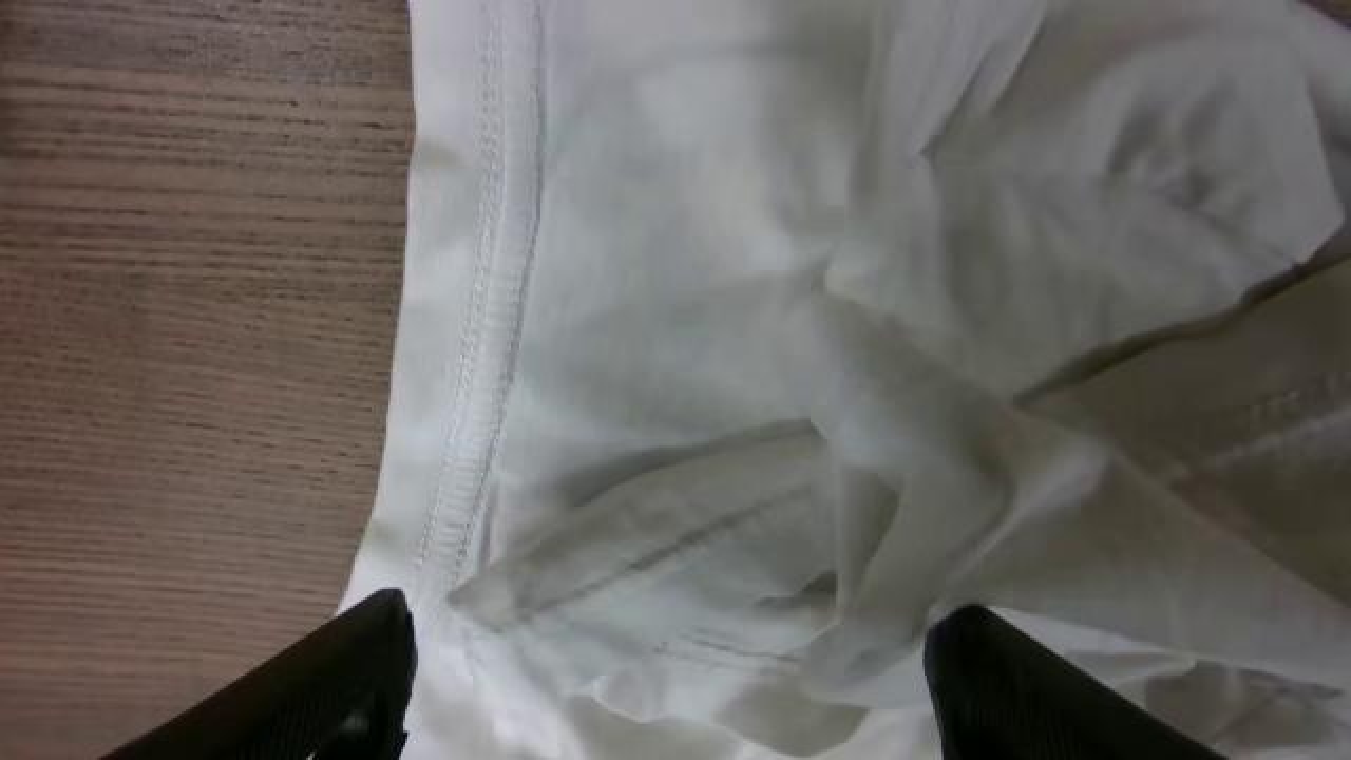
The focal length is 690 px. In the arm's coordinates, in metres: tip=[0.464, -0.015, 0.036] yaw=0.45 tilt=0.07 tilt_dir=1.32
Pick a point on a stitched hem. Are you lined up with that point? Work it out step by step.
Stitched hem: pixel (476, 317)
Where the gripper would land: (664, 517)
Gap right in the image ≈ -0.031 m
Gap up in the image ≈ 0.034 m
Image right, in the arm's axes = (cos(yaw), sin(yaw)) = (cos(0.45), sin(0.45)) = (0.900, 0.435)
Image up, in the arm's axes = (-sin(yaw), cos(yaw)) = (-0.435, 0.900)
Move = gap right × image right + gap up × image up = -0.031 × (0.900, 0.435) + 0.034 × (-0.435, 0.900) = (-0.043, 0.017) m
New position = tip + move = (0.464, -0.015) + (-0.043, 0.017) = (0.421, 0.002) m
Length of the move = √((-0.043)² + 0.017²) = 0.046 m
Lined up (within 0.02 m)? 0.046 ≥ 0.02, so no
